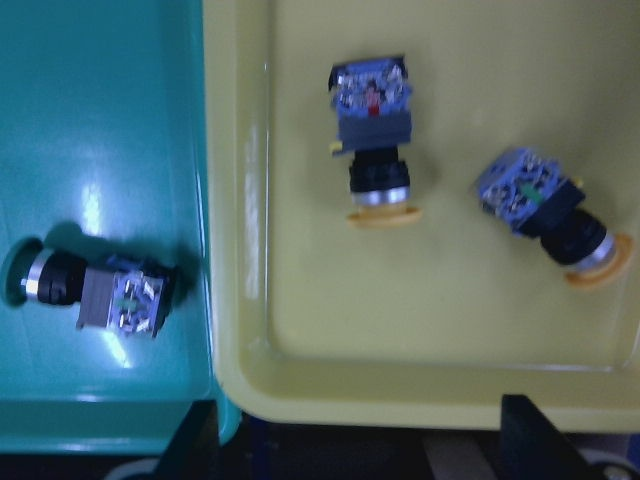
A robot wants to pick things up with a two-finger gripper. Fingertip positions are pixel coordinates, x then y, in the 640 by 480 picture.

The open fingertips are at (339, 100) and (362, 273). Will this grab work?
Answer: No

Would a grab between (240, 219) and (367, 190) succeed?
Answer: No

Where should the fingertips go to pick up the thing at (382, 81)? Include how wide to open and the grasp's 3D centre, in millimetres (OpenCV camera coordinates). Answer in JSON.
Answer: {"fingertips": [[310, 154], [425, 136]], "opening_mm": 58, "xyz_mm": [23, -47, 231]}

